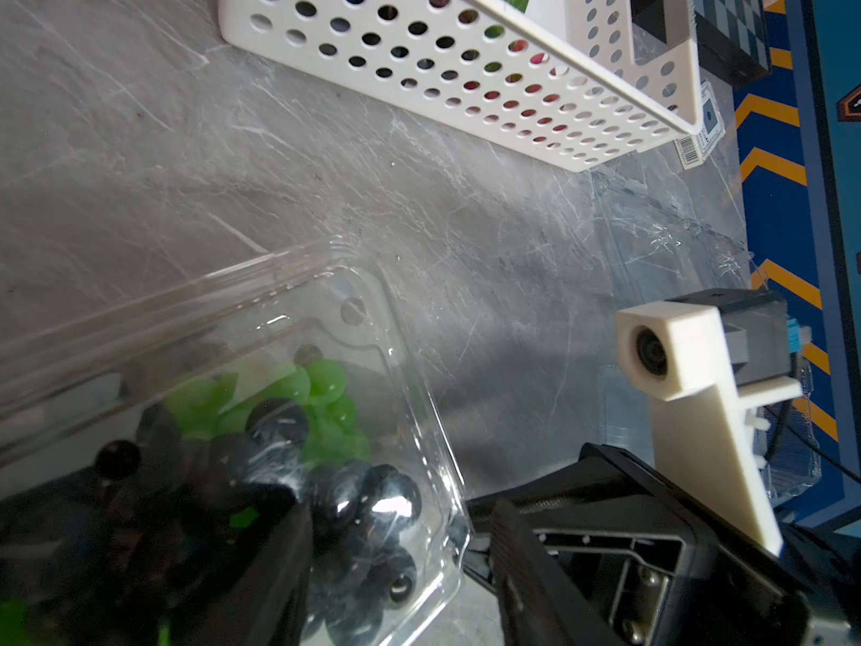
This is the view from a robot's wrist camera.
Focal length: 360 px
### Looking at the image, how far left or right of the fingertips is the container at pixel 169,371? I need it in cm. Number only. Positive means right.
-9

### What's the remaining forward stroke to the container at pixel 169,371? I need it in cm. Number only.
6

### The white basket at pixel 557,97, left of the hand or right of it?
right

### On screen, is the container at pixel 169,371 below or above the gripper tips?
above

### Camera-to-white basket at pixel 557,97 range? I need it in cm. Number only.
20

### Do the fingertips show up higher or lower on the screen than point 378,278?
lower

